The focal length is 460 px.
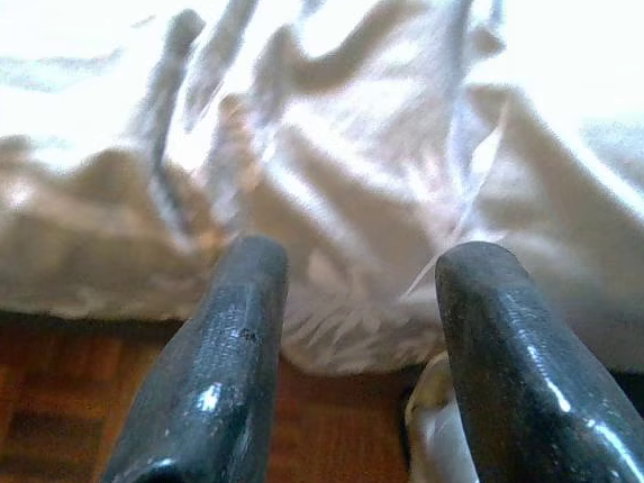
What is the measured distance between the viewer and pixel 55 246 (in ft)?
0.698

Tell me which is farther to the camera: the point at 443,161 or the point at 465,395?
the point at 443,161

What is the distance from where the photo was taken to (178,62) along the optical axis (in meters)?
0.195

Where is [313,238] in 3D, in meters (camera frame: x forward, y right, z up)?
(0.193, -0.004, 0.001)

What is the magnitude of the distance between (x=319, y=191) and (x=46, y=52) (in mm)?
142

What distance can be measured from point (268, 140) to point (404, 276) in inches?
3.24

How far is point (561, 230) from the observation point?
0.594 feet

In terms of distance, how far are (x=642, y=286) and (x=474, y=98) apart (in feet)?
0.343

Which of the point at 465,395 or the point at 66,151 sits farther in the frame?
the point at 66,151

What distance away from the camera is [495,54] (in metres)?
0.186

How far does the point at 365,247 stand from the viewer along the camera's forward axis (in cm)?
19.2

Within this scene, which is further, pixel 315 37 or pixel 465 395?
pixel 315 37

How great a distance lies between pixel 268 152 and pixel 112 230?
3.14 inches

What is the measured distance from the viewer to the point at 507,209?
18.3cm

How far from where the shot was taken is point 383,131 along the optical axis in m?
0.184

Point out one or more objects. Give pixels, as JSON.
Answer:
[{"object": "dark wooden floor", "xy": [35, 408]}]

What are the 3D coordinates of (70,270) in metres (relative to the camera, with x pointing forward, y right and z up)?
(0.223, -0.124, -0.014)

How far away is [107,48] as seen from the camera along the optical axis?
20.1 centimetres
